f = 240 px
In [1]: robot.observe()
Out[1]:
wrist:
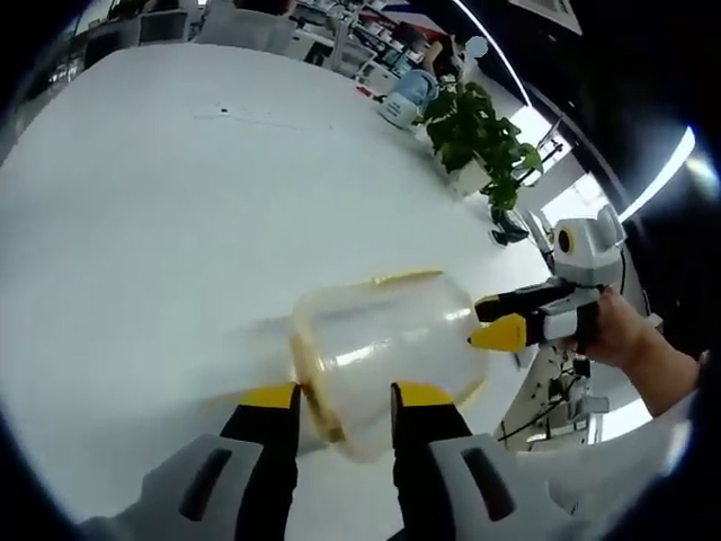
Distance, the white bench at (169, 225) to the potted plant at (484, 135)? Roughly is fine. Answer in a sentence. I get 63cm.
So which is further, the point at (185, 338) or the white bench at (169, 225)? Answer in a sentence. The white bench at (169, 225) sits farther back.
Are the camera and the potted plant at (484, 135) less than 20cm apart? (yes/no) No
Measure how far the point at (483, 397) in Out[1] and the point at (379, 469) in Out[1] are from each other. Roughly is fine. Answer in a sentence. That's roughly 21cm.
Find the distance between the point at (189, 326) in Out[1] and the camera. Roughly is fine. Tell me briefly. Roughly 14cm from the viewpoint.
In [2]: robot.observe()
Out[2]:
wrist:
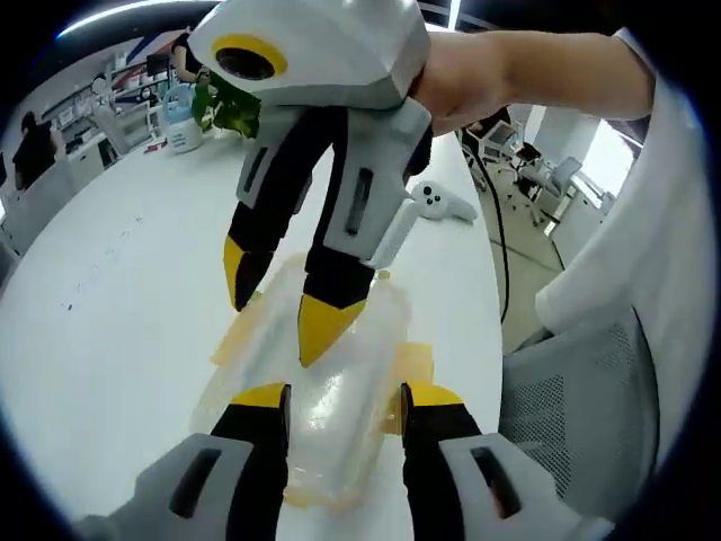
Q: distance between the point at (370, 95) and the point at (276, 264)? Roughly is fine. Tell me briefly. Best guess: 24cm.
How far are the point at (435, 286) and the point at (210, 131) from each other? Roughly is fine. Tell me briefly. Around 81cm.
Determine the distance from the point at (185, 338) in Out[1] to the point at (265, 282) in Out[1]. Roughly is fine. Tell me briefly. roughly 8cm
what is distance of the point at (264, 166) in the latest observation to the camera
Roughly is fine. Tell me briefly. Looks like 11cm.
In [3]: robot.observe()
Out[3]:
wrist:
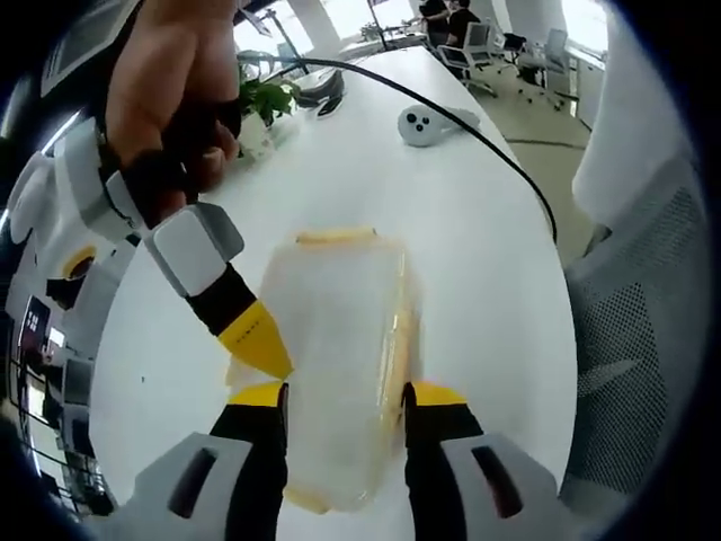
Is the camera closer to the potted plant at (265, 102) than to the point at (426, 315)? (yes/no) No
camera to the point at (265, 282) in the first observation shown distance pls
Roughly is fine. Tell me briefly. Maybe 19cm.
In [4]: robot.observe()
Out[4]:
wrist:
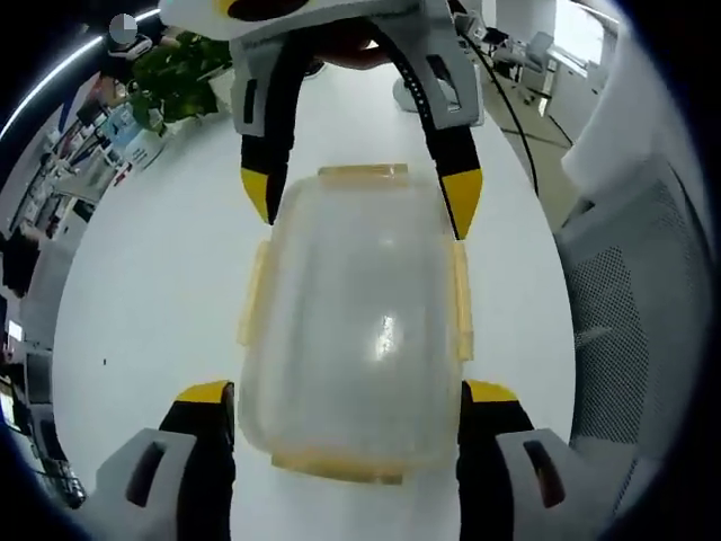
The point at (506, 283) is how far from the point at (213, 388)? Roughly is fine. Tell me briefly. About 22cm.
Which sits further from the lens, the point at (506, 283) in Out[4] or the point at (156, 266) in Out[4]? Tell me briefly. The point at (156, 266) in Out[4], by depth.
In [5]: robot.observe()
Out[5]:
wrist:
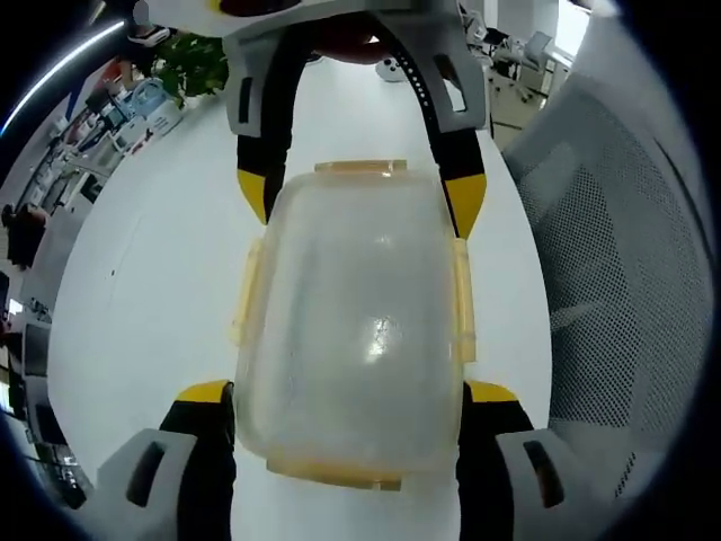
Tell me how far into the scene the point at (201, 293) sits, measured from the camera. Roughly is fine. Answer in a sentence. I'd estimate 20cm.
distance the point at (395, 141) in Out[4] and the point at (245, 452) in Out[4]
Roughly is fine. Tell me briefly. Straight line: 37cm.
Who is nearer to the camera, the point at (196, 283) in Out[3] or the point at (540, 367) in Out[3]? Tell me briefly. The point at (196, 283) in Out[3], it seems.
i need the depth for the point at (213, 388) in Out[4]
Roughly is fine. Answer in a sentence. That's 8cm.
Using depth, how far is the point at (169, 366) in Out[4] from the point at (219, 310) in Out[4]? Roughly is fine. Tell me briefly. 9cm or so.
